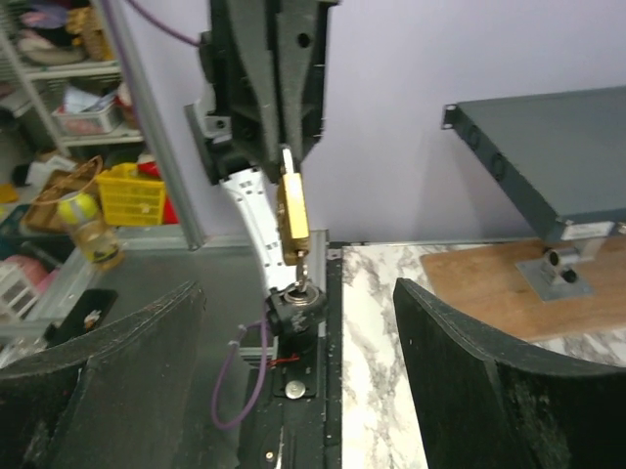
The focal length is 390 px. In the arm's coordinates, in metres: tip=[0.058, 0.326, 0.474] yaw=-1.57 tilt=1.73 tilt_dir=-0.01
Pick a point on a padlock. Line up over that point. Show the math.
Padlock: at (291, 218)
Spot straight below the gripper: below the picture
Gap right in the picture ~ -0.002 m
Gap up in the picture ~ 0.026 m
Picture right, in the arm's axes = (cos(yaw), sin(yaw)) = (cos(-1.57), sin(-1.57)) = (0.001, -1.000)
Picture up, in the arm's axes = (-sin(yaw), cos(yaw)) = (1.000, 0.001)
Move = gap right * picture right + gap up * picture up = -0.002 * (0.001, -1.000) + 0.026 * (1.000, 0.001) = (0.026, 0.002) m
Goal = tip + move = (0.058, 0.326) + (0.026, 0.002) = (0.084, 0.328) m
Length of the move = sqrt(0.026**2 + 0.002**2) = 0.026 m
Lined up to begin with (within 0.02 m)? 0.026 >= 0.02, so no
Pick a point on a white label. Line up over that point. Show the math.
White label: at (586, 230)
Spot straight below the gripper: below the picture
Gap right in the picture ~ 0.293 m
Gap up in the picture ~ 0.214 m
Picture right, in the arm's axes = (cos(yaw), sin(yaw)) = (cos(-1.57), sin(-1.57)) = (0.001, -1.000)
Picture up, in the arm's axes = (-sin(yaw), cos(yaw)) = (1.000, 0.001)
Move = gap right * picture right + gap up * picture up = 0.293 * (0.001, -1.000) + 0.214 * (1.000, 0.001) = (0.214, -0.293) m
Goal = tip + move = (0.058, 0.326) + (0.214, -0.293) = (0.272, 0.033) m
Length of the move = sqrt(0.214**2 + (-0.293)**2) = 0.363 m
Lined up to begin with (within 0.02 m)? 0.363 >= 0.02, so no
